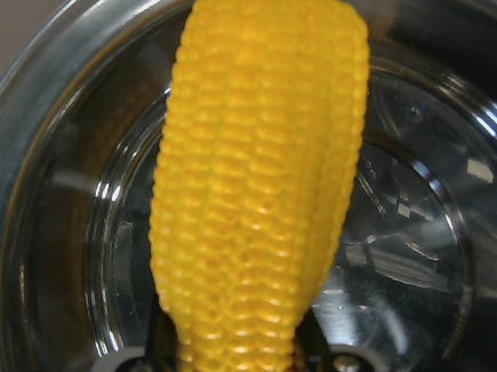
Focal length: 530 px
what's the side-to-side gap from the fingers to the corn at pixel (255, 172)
Right 0.2 inches.
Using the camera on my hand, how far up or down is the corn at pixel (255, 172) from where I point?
Up 2.0 inches.
